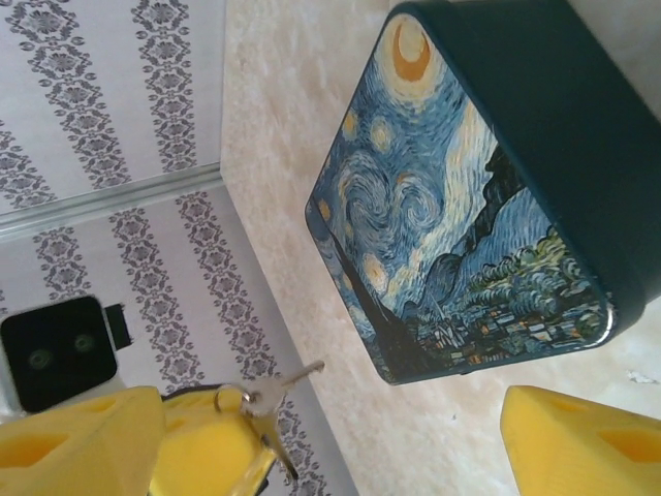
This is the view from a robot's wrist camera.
<question>Find the real distance, not the image one, between point <147, 463> and point <92, 468>. Measure in metres. Tell me briefly.</question>
<answer>From point <147, 463> to point <92, 468> it is 0.021 meters.</answer>
<question>does point <92, 468> sit further than 0.03 meters away from the lens</question>
<answer>Yes</answer>
<question>what depth is point <622, 16> at
Measure in metres. Tell me briefly.</question>
<answer>The estimated depth of point <622, 16> from the camera is 0.146 meters.</answer>
<question>Kindly provide the distance between point <116, 119> and point <2, 121>. Measure in metres. Tell me briefly.</question>
<answer>The segment joining point <116, 119> and point <2, 121> has a length of 0.147 meters.</answer>
<question>From point <116, 348>, how far is point <622, 16>, in metres? Tell me briefly.</question>
<answer>A string stretched from point <116, 348> to point <622, 16> would measure 0.255 meters.</answer>
